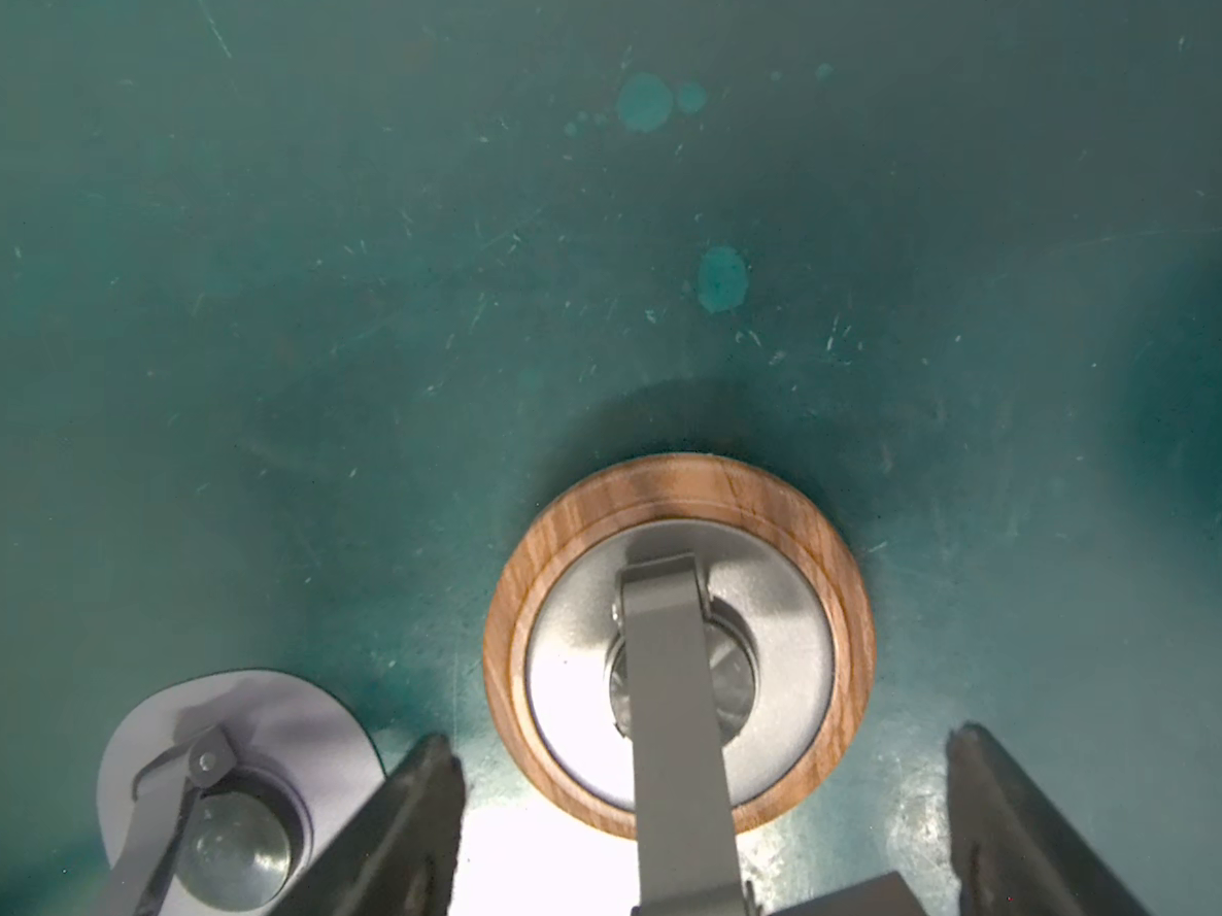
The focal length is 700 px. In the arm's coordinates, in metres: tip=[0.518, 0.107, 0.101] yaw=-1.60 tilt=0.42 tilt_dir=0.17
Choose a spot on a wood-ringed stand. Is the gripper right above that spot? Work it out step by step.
Wood-ringed stand: pixel (683, 479)
Where the gripper would land: (704, 648)
Error right in the image ≈ -0.007 m
Error up in the image ≈ 0.025 m
Image right, in the arm's axes = (cos(yaw), sin(yaw)) = (cos(-1.60), sin(-1.60)) = (-0.029, -1.000)
Image up, in the arm's axes = (-sin(yaw), cos(yaw)) = (1.000, -0.029)
Move = error right × image right + error up × image up = -0.007 × (-0.029, -1.000) + 0.025 × (1.000, -0.029) = (0.025, 0.006) m
Goal = tip + move = (0.518, 0.107) + (0.025, 0.006) = (0.543, 0.113) m
Distance to move = √(0.025² + 0.006²) = 0.026 m
Lined up (within 0.02 m)? 0.026 ≥ 0.02, so no
